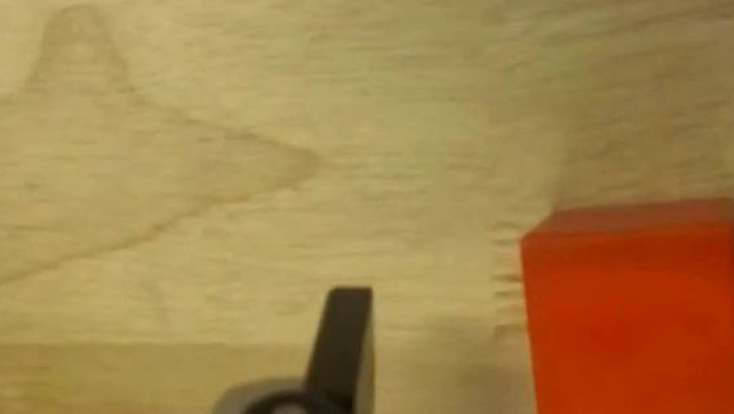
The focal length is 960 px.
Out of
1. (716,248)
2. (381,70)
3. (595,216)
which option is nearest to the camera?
(716,248)

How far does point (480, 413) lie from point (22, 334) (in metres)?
0.104

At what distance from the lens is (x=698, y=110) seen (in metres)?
0.161

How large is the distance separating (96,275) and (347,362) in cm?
9.5

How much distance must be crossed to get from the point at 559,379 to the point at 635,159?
4.4 centimetres

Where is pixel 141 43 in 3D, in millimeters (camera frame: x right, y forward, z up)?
(-45, 197, 33)

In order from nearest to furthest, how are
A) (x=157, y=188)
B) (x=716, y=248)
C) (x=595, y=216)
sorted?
(x=716, y=248), (x=595, y=216), (x=157, y=188)

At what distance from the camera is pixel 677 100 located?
0.531ft

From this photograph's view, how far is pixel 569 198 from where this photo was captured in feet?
0.560

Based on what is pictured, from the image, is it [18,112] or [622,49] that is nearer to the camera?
[622,49]

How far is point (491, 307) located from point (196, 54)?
0.250 feet

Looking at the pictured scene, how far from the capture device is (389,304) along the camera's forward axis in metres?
0.186

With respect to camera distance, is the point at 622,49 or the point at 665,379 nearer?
the point at 665,379

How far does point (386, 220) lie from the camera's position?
0.604 feet

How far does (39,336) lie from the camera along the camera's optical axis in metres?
0.217

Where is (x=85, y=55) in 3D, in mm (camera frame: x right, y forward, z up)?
(-57, 202, 31)

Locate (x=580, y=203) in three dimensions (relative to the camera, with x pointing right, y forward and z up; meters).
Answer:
(0.039, 0.170, 0.001)

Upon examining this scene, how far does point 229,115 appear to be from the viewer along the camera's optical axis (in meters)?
0.192

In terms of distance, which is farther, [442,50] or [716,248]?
[442,50]

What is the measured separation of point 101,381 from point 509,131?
0.346 feet

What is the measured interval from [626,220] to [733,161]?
2.4cm

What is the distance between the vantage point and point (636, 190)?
0.166 meters

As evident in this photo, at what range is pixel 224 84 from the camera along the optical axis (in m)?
0.192
